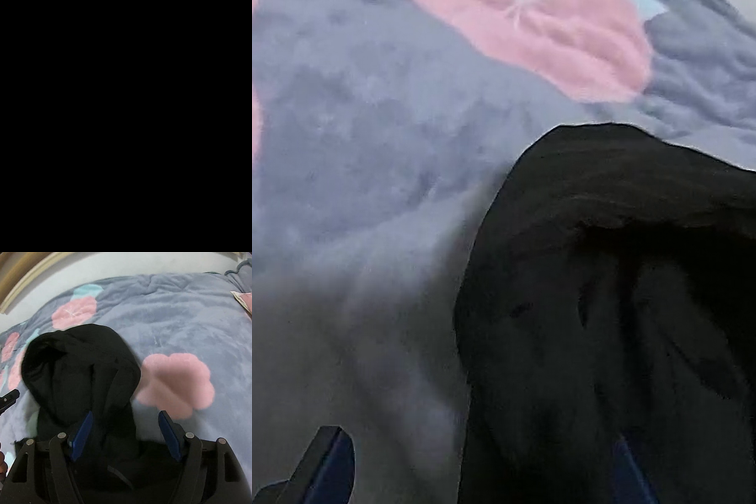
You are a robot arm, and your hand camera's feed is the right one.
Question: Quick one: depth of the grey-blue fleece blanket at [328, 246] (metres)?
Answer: 0.219 m.

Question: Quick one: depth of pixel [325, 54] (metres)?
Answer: 0.264 m.

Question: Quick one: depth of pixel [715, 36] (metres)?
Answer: 0.434 m.

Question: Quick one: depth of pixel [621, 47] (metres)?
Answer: 0.379 m.

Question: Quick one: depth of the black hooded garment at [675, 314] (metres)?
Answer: 0.221 m.

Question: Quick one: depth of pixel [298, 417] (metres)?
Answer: 0.178 m.

